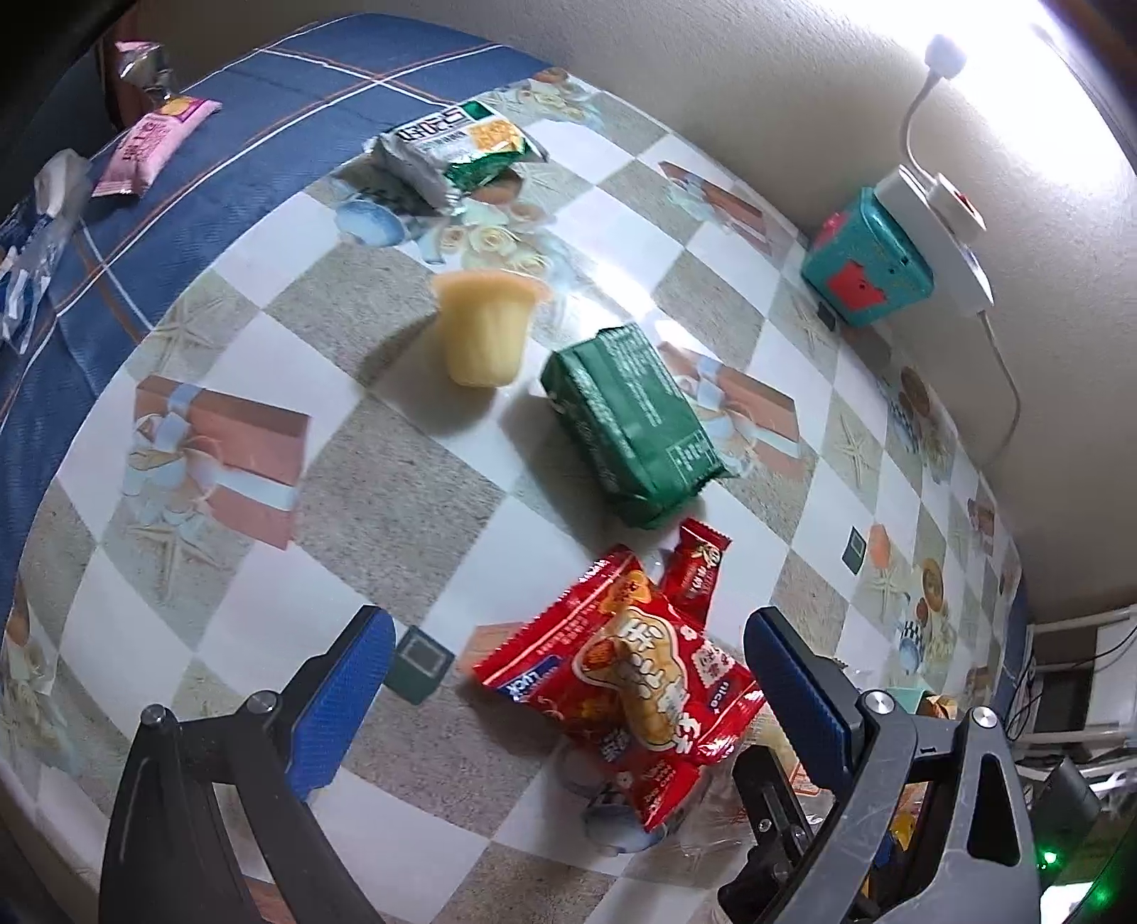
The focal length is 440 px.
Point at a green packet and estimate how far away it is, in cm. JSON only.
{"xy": [610, 386], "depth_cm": 15.6}
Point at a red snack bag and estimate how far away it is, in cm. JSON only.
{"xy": [688, 582], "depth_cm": 16.3}
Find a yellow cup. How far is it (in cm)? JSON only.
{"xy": [483, 306], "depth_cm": 13.6}
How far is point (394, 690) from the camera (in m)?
0.132
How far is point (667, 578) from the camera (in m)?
0.166
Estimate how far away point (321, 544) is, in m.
0.134
